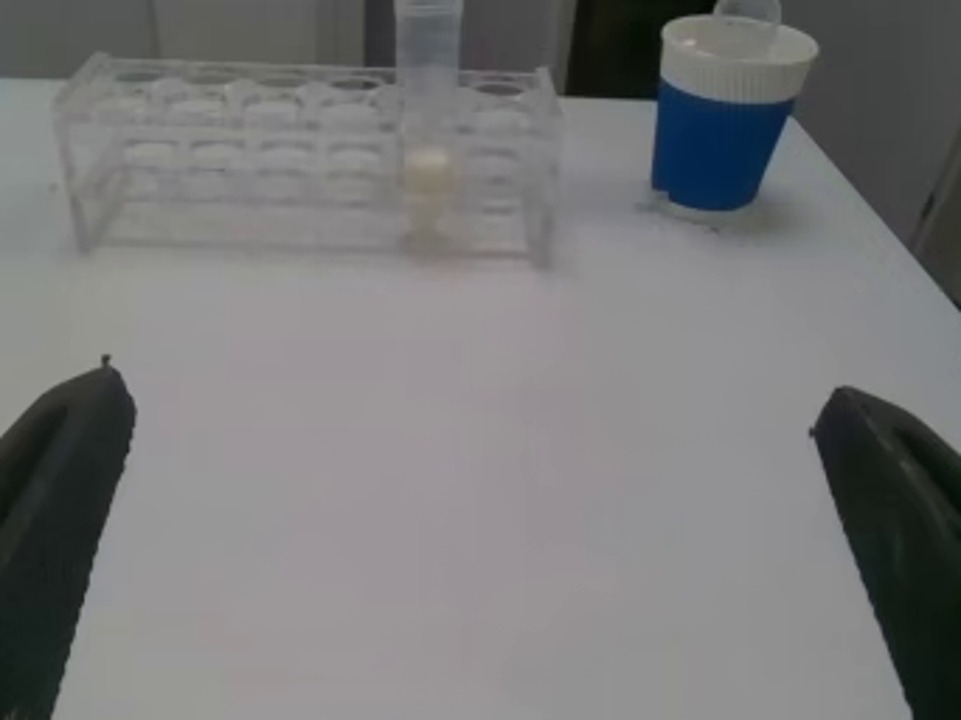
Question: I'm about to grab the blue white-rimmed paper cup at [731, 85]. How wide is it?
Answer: From the image, the width of the blue white-rimmed paper cup at [731, 85] is estimated at 6.3 centimeters.

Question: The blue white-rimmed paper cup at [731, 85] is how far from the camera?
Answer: In camera coordinates, the blue white-rimmed paper cup at [731, 85] has a depth of 45.0 centimeters.

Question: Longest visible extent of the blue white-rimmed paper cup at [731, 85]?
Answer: Judging from the image, the blue white-rimmed paper cup at [731, 85] is about 9.5 centimeters long.

